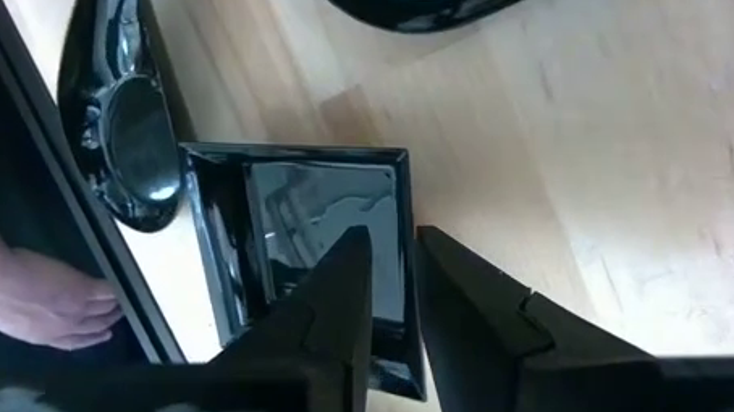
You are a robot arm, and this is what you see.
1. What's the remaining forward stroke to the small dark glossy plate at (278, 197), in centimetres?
Looks like 2.4 centimetres.
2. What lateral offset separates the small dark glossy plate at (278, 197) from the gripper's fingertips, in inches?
1.1 inches to the left, more or less.
